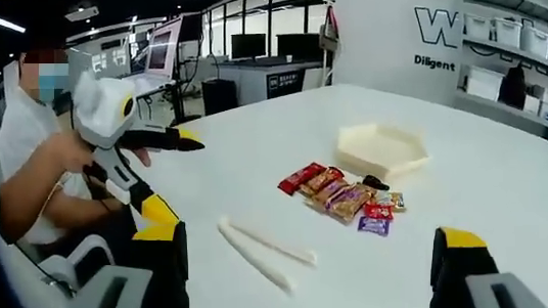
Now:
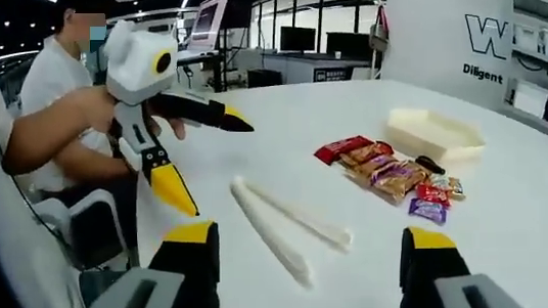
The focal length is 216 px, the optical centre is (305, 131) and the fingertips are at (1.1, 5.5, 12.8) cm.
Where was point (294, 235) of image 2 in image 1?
[274, 258]
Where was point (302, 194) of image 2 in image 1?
[273, 224]
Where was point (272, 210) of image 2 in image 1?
[253, 241]
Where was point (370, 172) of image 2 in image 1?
[325, 199]
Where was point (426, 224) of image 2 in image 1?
[374, 237]
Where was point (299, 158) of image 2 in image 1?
[265, 189]
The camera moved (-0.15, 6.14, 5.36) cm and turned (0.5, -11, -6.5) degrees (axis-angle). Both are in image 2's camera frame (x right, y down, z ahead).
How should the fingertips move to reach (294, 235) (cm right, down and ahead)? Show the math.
In image 1: (274, 258)
Lens distortion: too large to triangulate
Estimated depth ≈ 17.0 cm
Right of the camera ≈ -0.9 cm
Down from the camera ≈ 8.9 cm
From the fingertips = (right, down, depth) − fingertips = (-0.9, 8.9, 17.0) − (1.1, 5.5, 12.8) = (-2.0, 3.4, 4.2) cm
Between the fingers? no
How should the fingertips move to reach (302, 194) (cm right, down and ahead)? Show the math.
In image 1: (273, 224)
Lens distortion: too large to triangulate
Estimated depth ≈ 22.2 cm
Right of the camera ≈ -0.4 cm
Down from the camera ≈ 6.8 cm
From the fingertips = (right, down, depth) − fingertips = (-0.4, 6.8, 22.2) − (1.1, 5.5, 12.8) = (-1.5, 1.3, 9.4) cm
Between the fingers? no
